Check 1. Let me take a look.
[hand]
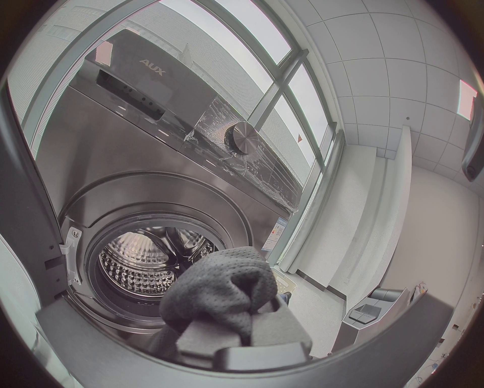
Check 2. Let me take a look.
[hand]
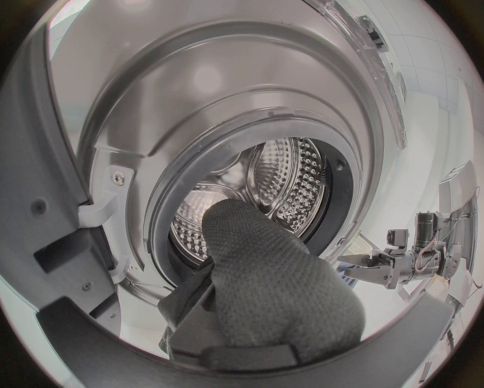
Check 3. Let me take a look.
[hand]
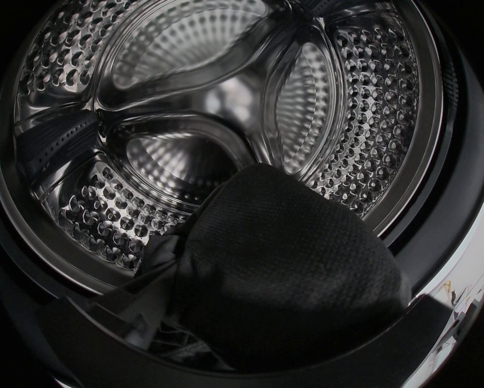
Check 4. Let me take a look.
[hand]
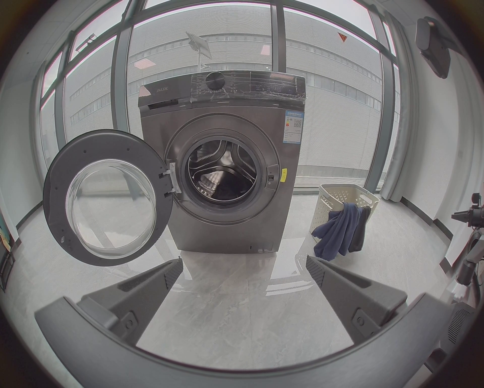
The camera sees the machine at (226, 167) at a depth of 75.8 centimeters.
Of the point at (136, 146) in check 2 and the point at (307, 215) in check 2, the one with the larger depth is the point at (307, 215) in check 2.
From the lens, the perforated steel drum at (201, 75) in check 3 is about 13.9 centimeters away.
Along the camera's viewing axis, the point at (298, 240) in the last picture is 79.9 centimeters out.
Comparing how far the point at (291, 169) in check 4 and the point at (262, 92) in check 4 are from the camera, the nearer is the point at (262, 92) in check 4.
